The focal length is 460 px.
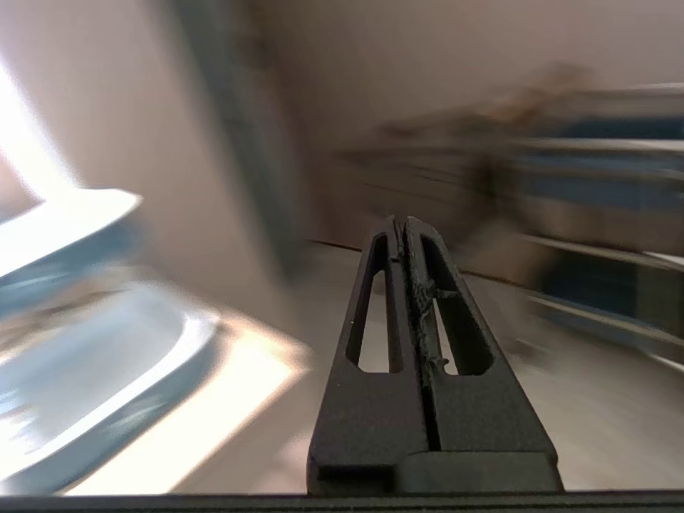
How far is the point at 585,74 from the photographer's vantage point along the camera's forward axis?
128.1 cm

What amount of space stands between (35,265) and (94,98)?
595mm

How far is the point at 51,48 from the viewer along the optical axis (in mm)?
998

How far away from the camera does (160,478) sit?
0.563 m

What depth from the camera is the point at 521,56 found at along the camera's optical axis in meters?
1.388

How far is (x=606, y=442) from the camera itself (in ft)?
4.488

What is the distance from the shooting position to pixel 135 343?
0.857 metres

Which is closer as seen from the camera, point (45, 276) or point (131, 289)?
point (45, 276)

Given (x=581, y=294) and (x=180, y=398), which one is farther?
(x=581, y=294)

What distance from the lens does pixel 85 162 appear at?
1.073 m

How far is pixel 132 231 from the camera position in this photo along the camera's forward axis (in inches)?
27.50

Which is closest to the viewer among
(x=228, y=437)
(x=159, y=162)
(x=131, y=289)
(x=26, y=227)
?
(x=228, y=437)

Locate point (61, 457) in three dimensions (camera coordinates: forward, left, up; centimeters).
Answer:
(60.3, 35.5, -25.6)

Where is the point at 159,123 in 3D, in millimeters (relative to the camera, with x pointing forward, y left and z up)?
(1176, 453, 330)

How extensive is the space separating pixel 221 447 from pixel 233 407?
5.9cm

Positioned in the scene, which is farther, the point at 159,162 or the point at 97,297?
the point at 159,162

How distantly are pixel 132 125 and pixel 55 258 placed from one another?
0.600m

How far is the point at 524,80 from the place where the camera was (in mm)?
1414

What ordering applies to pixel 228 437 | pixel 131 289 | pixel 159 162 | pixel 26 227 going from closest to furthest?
pixel 228 437 < pixel 26 227 < pixel 131 289 < pixel 159 162

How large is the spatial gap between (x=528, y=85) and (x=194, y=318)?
119.6 centimetres

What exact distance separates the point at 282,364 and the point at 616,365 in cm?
134.6

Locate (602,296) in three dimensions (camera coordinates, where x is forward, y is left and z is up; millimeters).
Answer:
(1368, -788, -122)
